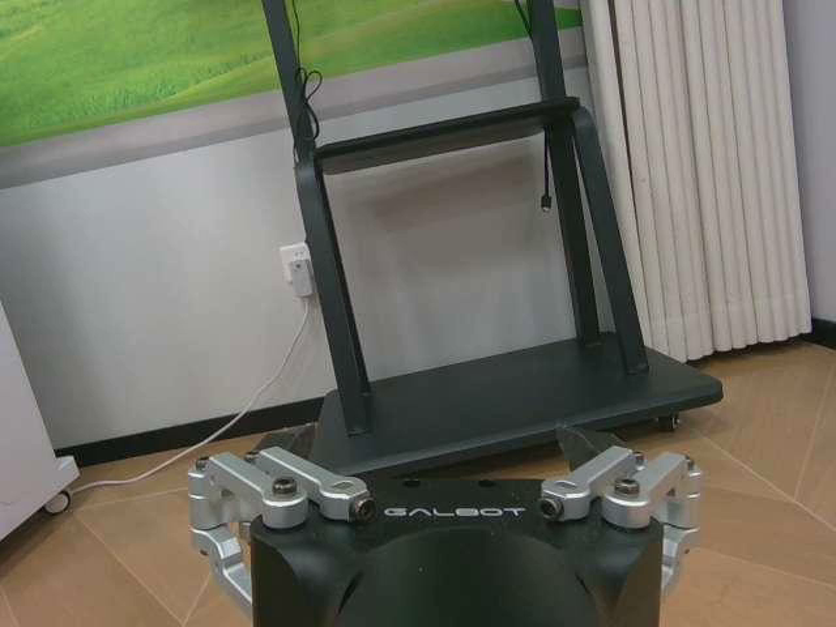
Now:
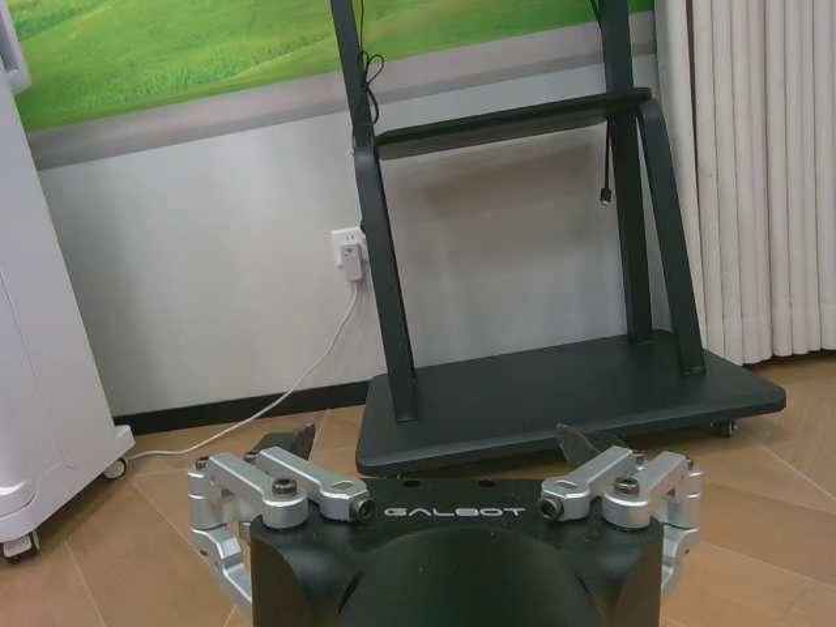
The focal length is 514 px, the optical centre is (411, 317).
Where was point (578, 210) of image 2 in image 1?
[522, 219]
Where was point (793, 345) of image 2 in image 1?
[732, 340]
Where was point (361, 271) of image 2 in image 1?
[310, 286]
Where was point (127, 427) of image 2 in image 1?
[70, 458]
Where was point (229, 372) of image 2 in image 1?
[180, 396]
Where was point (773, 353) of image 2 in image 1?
[715, 348]
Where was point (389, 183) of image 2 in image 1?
[335, 197]
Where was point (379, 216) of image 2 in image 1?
[323, 228]
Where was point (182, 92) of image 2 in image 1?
[120, 112]
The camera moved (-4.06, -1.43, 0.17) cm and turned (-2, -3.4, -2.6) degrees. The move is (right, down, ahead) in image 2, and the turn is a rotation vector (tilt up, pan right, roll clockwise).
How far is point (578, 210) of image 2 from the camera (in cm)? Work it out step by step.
In image 1: (522, 219)
Lens distortion: small
Without the rotation = (522, 219) rotated by (2, 3.4, 2.6) degrees = (560, 205)
Parallax in x = 560 − 578 = -18 px
Pixels from centre = 560 − 411 = 149 px
Depth = (focal length × move right − pixels from centre × move ahead) / parallax = (514 × (-4.06) − 149 × 0.17) / (-18) = (-2086.84 − 25.33) / (-18) = -2112.17 / (-18) = 117.3 cm
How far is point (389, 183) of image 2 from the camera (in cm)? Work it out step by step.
In image 1: (335, 197)
Lens distortion: small
Without the rotation = (335, 197) rotated by (2, 3.4, 2.6) degrees = (371, 176)
Parallax in x = 371 − 389 = -18 px
Pixels from centre = 371 − 411 = -40 px
Depth = (focal length × move right − pixels from centre × move ahead) / parallax = (514 × (-4.06) − (-40) × 0.17) / (-18) = (-2086.84 − (-6.8)) / (-18) = -2080.04 / (-18) = 115.6 cm
